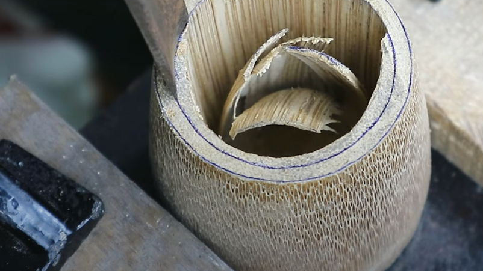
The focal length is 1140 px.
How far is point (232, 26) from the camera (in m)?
0.39
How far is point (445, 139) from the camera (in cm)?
43.0
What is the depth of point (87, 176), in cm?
38.9
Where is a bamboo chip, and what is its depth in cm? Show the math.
Location: (289, 112)
Opposite edges: (234, 120), (338, 106)
Apparent size = √((338 − 234)² + (120 − 106)²) = 105 px
Physical size ≈ 3.5 cm
Depth = focal length × physical size / apparent size = 1140 × 3.5 / 105 = 38.0 cm
